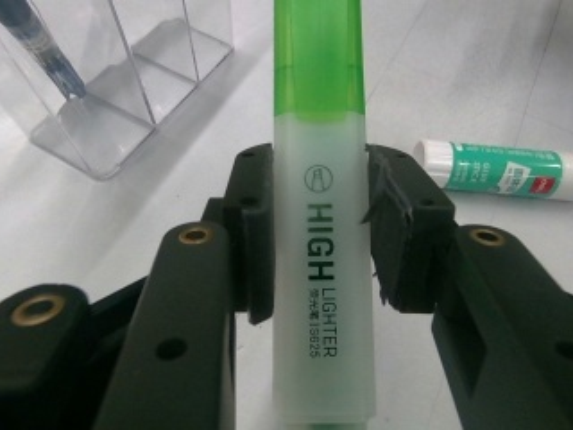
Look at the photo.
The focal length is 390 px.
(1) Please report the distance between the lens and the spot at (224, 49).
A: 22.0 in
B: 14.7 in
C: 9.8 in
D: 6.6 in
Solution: C
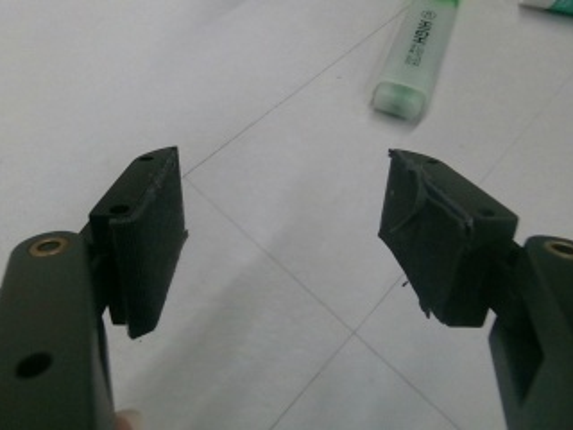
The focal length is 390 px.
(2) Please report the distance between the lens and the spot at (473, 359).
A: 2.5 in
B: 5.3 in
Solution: B
